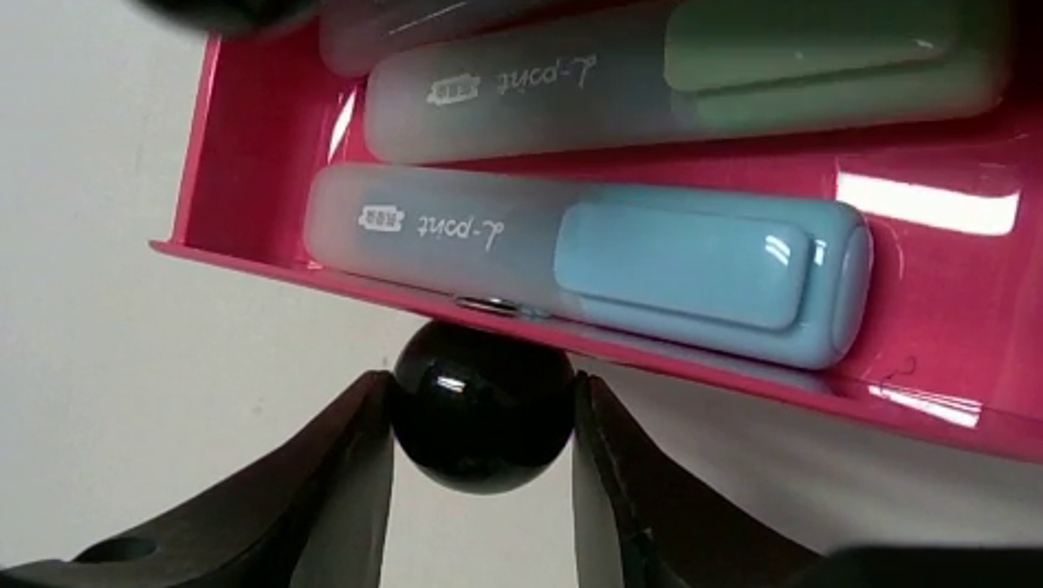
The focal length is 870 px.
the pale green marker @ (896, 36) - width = 2 centimetres
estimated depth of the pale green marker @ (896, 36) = 11 centimetres
